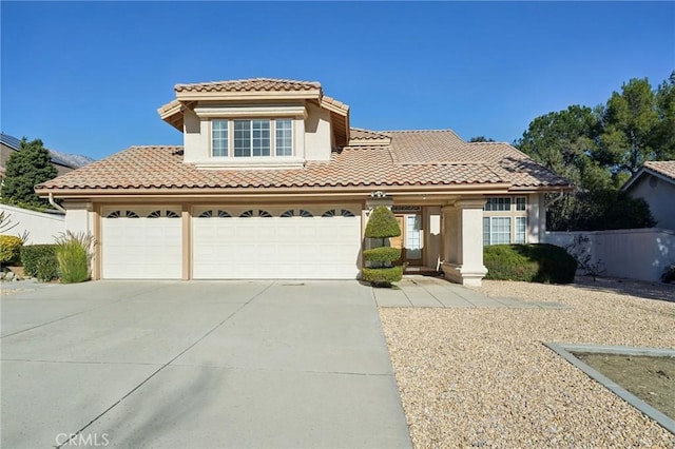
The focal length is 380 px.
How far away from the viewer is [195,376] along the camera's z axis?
4336 mm

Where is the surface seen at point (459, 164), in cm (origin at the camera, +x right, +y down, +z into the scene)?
(397, -194, 1228)

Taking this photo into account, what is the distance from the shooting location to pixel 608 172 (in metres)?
23.0

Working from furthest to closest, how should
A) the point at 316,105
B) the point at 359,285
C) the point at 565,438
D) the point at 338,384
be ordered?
the point at 316,105 > the point at 359,285 > the point at 338,384 > the point at 565,438

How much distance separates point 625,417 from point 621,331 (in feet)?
12.5

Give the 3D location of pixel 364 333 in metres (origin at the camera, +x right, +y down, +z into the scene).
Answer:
(0.44, 1.78, 6.13)

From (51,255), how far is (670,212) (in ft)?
75.8

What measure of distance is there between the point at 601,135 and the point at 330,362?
25822 millimetres

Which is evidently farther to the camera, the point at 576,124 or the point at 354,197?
the point at 576,124

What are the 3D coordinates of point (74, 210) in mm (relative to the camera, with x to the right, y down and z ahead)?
(-8198, -444, 11727)

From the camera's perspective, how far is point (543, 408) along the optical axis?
3.65 metres

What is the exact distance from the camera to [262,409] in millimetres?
3598

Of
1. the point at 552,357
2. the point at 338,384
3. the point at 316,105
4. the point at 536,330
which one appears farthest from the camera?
the point at 316,105

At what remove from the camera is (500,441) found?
10.1 feet

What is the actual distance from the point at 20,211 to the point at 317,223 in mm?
11550

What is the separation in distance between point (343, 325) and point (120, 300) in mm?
5517

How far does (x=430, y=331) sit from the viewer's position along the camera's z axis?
247 inches

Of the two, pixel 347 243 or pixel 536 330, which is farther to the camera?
pixel 347 243

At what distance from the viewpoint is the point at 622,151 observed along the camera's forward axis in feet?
73.7

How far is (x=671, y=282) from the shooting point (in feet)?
40.8

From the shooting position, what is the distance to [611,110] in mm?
22969

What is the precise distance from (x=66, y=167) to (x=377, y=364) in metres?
33.0

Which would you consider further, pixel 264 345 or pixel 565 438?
pixel 264 345
